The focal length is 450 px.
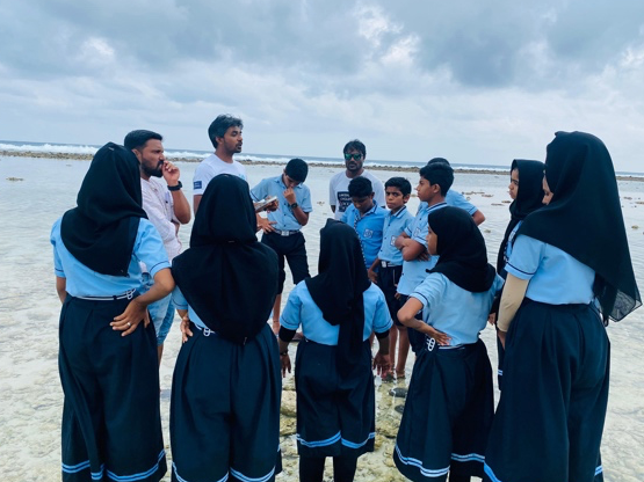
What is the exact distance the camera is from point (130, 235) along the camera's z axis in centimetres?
258

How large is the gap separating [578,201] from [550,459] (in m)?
1.41

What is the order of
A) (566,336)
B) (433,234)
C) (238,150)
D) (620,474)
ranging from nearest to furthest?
1. (566,336)
2. (433,234)
3. (620,474)
4. (238,150)

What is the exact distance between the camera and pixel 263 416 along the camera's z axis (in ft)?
8.35

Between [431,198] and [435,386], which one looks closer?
[435,386]

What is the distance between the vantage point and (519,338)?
2.55 m

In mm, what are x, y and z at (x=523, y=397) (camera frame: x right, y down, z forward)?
(1133, 882, 2521)

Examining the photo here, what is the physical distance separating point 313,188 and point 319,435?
2539cm

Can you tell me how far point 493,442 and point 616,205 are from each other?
152 cm

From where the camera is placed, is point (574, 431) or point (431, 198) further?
point (431, 198)

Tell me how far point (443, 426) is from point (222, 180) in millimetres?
1971

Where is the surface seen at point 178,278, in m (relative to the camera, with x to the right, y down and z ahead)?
(-0.81, 0.21, 2.53)

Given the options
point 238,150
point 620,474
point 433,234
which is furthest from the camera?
point 238,150

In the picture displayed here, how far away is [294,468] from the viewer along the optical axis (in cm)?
341

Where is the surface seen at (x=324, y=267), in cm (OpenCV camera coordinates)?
(2, 17, 293)

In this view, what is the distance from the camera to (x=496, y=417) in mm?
2656

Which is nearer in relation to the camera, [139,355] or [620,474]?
[139,355]

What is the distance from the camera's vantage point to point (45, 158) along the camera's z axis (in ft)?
156

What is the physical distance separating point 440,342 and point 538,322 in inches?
23.4

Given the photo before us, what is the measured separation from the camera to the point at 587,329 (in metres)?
2.51

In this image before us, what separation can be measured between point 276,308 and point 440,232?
3641mm

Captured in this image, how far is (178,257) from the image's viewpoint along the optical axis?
2542 millimetres

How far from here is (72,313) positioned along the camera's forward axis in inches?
105
